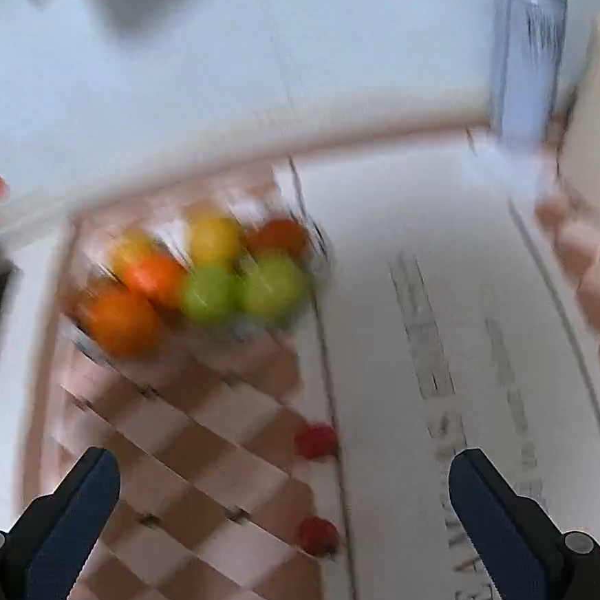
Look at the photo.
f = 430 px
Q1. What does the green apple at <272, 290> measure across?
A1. about 5.8 cm

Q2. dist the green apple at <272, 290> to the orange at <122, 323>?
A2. about 13.0 cm

